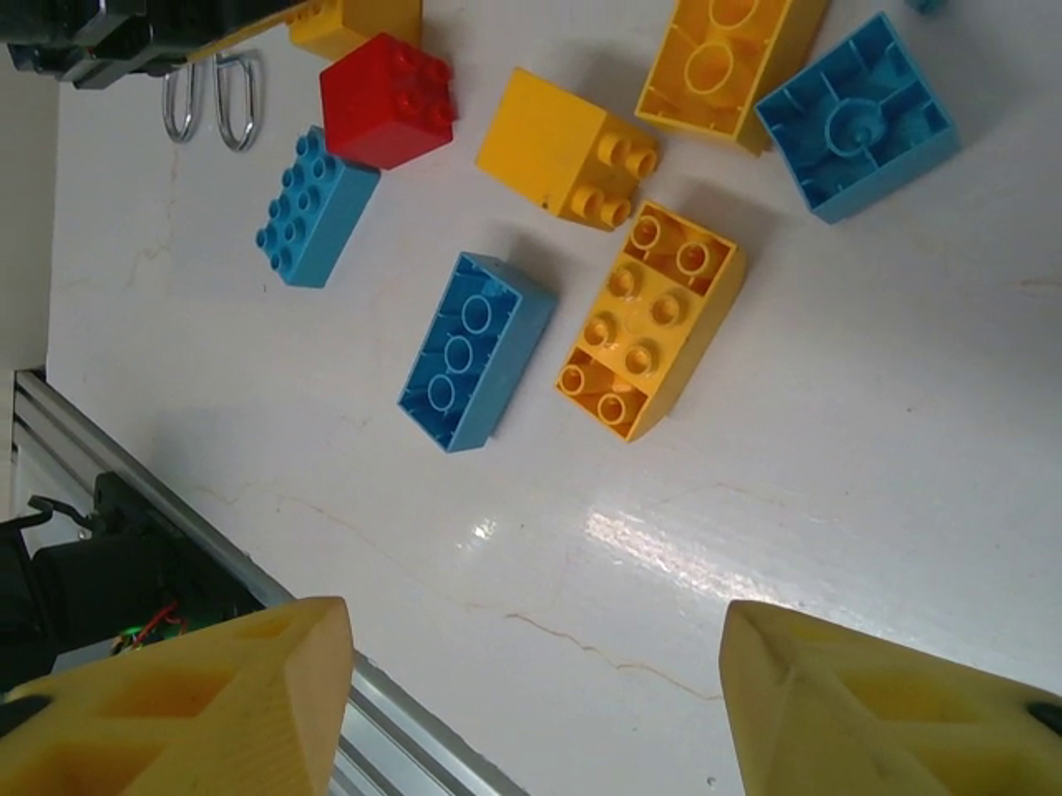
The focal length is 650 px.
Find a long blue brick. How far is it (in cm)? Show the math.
Location: (477, 347)
Edges: (434, 440), (513, 268)
Apparent span = √((513 - 434)² + (440 - 268)²) = 189 px
Real span ≈ 6.7 cm
Distance = focal length × real span / apparent span = 650 × 6.7 / 189 = 23.0 cm
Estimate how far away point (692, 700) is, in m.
0.204
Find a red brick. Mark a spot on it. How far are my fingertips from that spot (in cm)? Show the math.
Where the fingertips would meet: at (537, 631), depth ≈ 9.4 cm
Red brick: at (387, 101), depth ≈ 22.9 cm
Forward = object depth - fingertip depth = 22.9 - 9.4 = 13.5 cm
Right of the fingertips ≈ -5.1 cm
Down from the fingertips ≈ -13.8 cm
Total distance = √(forward² + right² + down²) = √(13.5² + (-5.1)² + (-13.8)²) = 20.0 cm
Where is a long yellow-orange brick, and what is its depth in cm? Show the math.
Location: (647, 319)
Edges: (602, 423), (701, 226)
Apparent span = √((701 - 602)² + (423 - 226)²) = 220 px
Real span ≈ 6.2 cm
Distance = focal length × real span / apparent span = 650 × 6.2 / 220 = 18.3 cm
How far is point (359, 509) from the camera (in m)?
0.301
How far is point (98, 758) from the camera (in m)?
0.060
